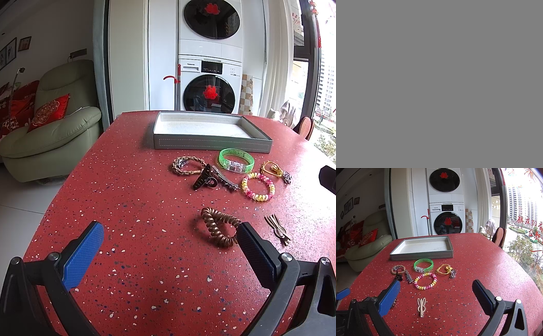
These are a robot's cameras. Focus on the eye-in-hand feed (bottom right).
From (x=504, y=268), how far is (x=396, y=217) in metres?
1.313

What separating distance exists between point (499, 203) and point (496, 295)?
1.520 metres

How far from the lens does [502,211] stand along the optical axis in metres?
0.875

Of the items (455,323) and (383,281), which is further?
(383,281)

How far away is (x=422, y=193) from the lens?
117.5 cm

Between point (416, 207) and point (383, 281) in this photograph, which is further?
point (416, 207)

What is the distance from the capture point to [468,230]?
151.8 cm

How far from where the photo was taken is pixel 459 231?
1478mm

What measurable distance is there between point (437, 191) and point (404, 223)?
747 millimetres

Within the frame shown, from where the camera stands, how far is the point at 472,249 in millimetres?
423

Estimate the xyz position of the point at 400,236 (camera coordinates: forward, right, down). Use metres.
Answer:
(1.200, -0.596, -0.248)

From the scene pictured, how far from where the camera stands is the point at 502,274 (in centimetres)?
23.7

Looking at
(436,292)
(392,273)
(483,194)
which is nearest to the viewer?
(436,292)

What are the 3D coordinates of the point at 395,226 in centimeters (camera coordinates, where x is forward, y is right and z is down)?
(112.6, -65.7, -38.8)

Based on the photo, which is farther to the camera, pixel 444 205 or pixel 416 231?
pixel 416 231

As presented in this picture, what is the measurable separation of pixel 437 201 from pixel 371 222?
1403mm

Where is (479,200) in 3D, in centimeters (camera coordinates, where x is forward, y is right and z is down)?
(108.8, 65.9, -84.0)

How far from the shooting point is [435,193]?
3.818 ft

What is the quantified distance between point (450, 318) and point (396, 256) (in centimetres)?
32.9

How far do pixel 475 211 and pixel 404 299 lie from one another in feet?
5.833

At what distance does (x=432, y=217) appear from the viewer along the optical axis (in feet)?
4.433

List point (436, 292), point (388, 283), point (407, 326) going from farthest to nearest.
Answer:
1. point (388, 283)
2. point (436, 292)
3. point (407, 326)

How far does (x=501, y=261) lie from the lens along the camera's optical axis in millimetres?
306
